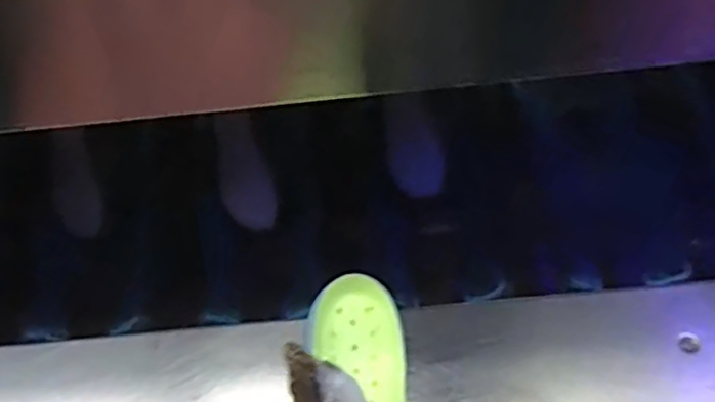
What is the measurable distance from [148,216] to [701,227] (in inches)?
26.66

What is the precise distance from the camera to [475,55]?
80.3cm

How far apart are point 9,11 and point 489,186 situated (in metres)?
0.57

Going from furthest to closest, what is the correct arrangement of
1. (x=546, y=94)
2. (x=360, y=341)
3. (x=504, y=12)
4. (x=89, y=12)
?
1. (x=546, y=94)
2. (x=504, y=12)
3. (x=89, y=12)
4. (x=360, y=341)

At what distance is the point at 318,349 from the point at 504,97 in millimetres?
431

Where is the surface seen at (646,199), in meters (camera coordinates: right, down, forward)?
(0.351, 0.004, 0.915)

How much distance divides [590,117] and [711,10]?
162 mm

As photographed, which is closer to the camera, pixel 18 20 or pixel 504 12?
pixel 18 20

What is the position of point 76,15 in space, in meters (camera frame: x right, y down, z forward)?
(-0.289, -0.189, 0.702)

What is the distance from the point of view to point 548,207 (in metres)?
0.91

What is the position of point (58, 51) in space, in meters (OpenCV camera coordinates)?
(-0.317, -0.158, 0.718)

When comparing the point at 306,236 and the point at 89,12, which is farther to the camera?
the point at 306,236

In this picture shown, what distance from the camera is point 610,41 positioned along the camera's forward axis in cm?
85.4

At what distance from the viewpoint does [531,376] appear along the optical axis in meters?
0.66

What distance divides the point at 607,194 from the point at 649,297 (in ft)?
0.74

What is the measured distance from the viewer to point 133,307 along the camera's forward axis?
0.74 m

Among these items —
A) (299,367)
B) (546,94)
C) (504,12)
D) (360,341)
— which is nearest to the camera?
(299,367)

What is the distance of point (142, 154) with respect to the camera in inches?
29.87

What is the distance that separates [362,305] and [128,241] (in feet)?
0.93

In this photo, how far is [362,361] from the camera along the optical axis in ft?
2.06

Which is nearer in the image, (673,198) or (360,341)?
(360,341)

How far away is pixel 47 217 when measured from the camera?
802 millimetres

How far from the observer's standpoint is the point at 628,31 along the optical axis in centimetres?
84.9
